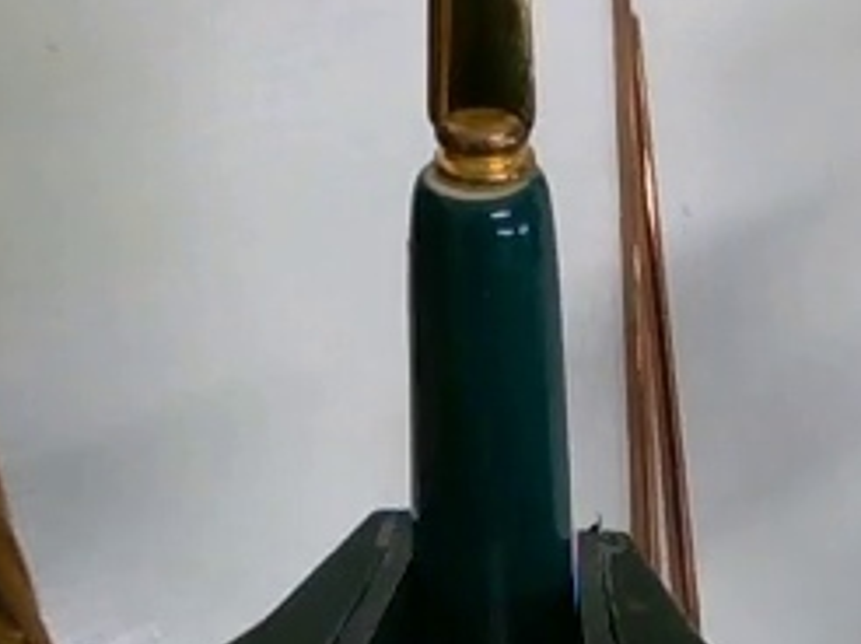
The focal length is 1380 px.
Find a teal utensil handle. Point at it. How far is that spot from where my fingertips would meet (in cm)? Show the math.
Where the fingertips would meet: pixel (490, 551), depth ≈ 14.9 cm
Teal utensil handle: pixel (495, 575), depth ≈ 11.8 cm
Forward = object depth - fingertip depth = 11.8 - 14.9 = -3.1 cm
Right of the fingertips ≈ 0.2 cm
Down from the fingertips ≈ -0.1 cm
Total distance = √(forward² + right² + down²) = √((-3.1)² + 0.2² + (-0.1)²) = 3.1 cm
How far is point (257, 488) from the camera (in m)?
0.27
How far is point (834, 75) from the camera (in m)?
0.45
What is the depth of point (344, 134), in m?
0.29
